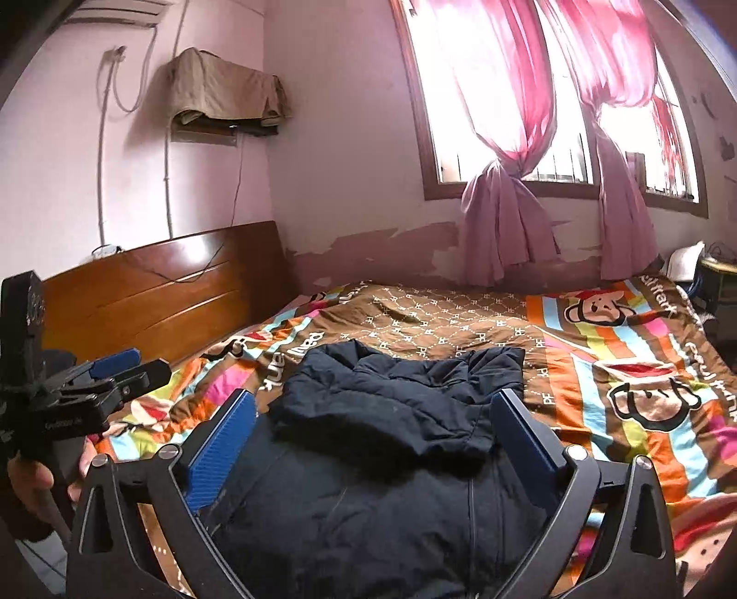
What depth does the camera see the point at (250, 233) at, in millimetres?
1369

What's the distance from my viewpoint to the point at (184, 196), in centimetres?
102.4

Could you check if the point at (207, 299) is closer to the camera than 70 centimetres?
Nope

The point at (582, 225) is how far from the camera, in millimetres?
1013

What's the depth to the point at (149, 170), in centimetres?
81.5

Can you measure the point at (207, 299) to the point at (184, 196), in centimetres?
50.6

